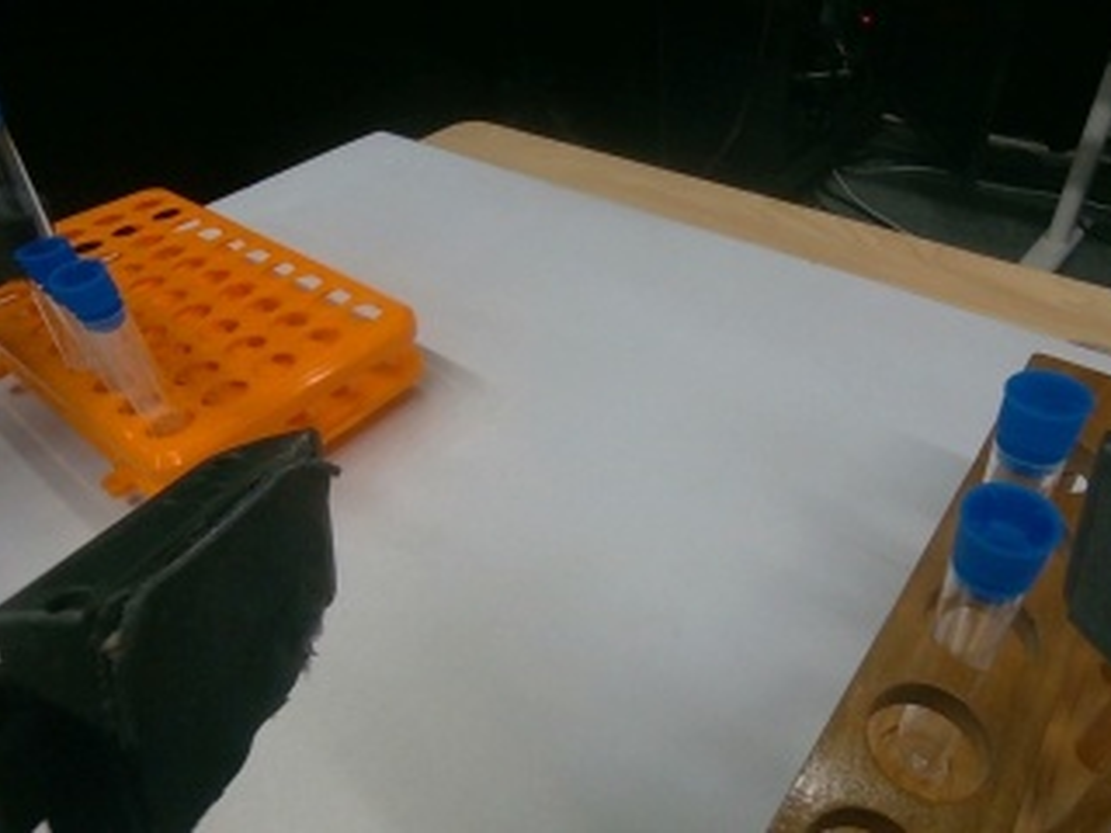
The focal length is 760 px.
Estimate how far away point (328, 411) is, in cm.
32.1
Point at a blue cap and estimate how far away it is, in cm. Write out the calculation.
Location: (1012, 529)
Edges: (985, 599), (1023, 487)
Size in pixels = √((1023 - 985)² + (599 - 487)²) = 118 px
Physical size ≈ 2.1 cm
Distance from the camera = focal length · physical size / size in pixels = 760 · 2.1 / 118 = 13.5 cm
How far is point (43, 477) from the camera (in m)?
0.333
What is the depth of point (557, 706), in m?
0.240
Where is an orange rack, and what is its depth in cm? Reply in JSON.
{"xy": [282, 341], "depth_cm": 31.9}
